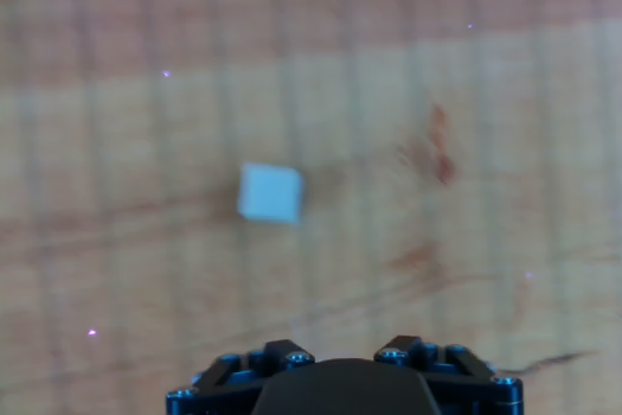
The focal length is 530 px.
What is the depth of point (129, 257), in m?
0.34
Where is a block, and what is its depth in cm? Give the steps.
Position in the image: (270, 183)
Opposite edges: (268, 221), (273, 165)
Apparent size = sqrt((273 - 268)^2 + (221 - 165)^2) = 56 px
Actual size: about 3.2 cm
Distance = focal length * actual size / apparent size = 530 * 3.2 / 56 = 30.3 cm
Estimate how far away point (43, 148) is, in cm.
33.2
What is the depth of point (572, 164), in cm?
34.7
